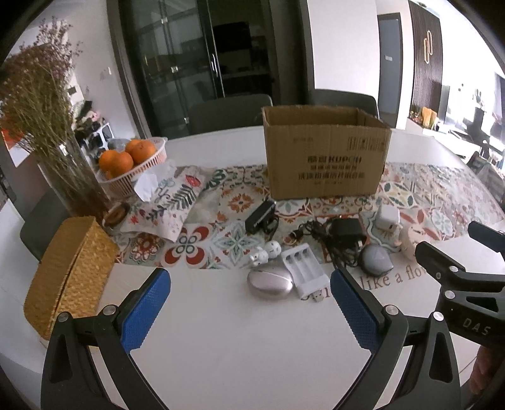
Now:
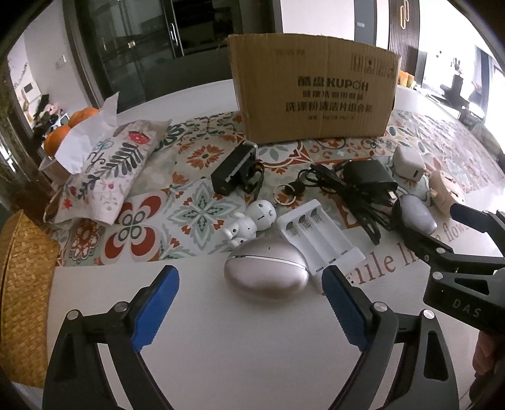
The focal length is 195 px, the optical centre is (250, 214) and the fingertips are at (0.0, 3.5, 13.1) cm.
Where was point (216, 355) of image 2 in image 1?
[235, 326]
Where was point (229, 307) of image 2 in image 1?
[246, 300]
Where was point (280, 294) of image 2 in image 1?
[275, 293]
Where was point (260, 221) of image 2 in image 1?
[270, 253]
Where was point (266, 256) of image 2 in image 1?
[271, 272]
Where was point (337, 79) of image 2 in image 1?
[336, 156]
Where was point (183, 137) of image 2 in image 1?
[224, 183]
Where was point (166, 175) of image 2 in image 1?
[212, 212]
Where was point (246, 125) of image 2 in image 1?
[270, 184]
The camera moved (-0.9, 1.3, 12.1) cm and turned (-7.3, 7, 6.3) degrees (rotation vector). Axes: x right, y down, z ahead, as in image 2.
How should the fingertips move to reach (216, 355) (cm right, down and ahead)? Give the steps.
Match in image 1: (235, 326)
Lens distortion: too large to triangulate
Estimated depth ~ 11.9 cm
Right of the camera ~ -2.6 cm
Down from the camera ~ 10.9 cm
Offset = (right, down, depth) - fingertips = (-2.6, 10.9, 11.9) - (0.0, 3.5, 13.1) = (-2.6, 7.4, -1.2) cm
Between the fingers? no
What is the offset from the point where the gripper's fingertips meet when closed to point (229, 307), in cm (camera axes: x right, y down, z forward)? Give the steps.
Match in image 1: (246, 300)
Lens distortion: small
Without the rotation = (246, 300) rotated by (7.3, -7, -6.3) degrees = (231, 273)
Disparity in y = 273 - 307 = -34 px
Pixels from centre = 273 - 214 = 59 px
Depth = (focal length * move down - pixels from centre * move ahead) / disparity = (195 * 1.3 - 59 * 12.1) / (-34) = (253.5 - 713.9) / (-34) = -460.4 / (-34) = 13.5 cm
Right of the camera ~ -1.6 cm
Down from the camera ~ 7.1 cm
Offset = (right, down, depth) - fingertips = (-1.6, 7.1, 13.5) - (0.0, 3.5, 13.1) = (-1.6, 3.6, 0.4) cm
Between the fingers? no
